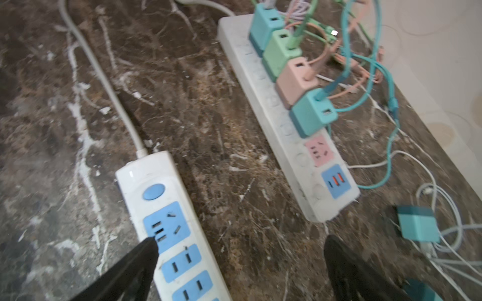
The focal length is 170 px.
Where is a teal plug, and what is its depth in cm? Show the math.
Pixel: (313, 113)
Endpoints: (302, 96), (321, 128)
Size in pixels = sqrt((321 - 302)^2 + (128 - 96)^2) = 37 px
Physical size ≈ 4.1 cm
Distance = focal length * physical size / size in pixels = 170 * 4.1 / 37 = 18.8 cm
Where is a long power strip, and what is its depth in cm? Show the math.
Pixel: (312, 163)
Endpoints: (235, 16), (337, 213)
Size in pixels = sqrt((337 - 235)^2 + (213 - 16)^2) = 222 px
Physical size ≈ 29.7 cm
Distance = focal length * physical size / size in pixels = 170 * 29.7 / 222 = 22.7 cm
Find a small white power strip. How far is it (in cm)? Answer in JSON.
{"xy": [188, 277], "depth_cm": 15.1}
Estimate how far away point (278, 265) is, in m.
0.200
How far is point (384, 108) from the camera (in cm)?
33.3
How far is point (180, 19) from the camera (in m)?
0.269
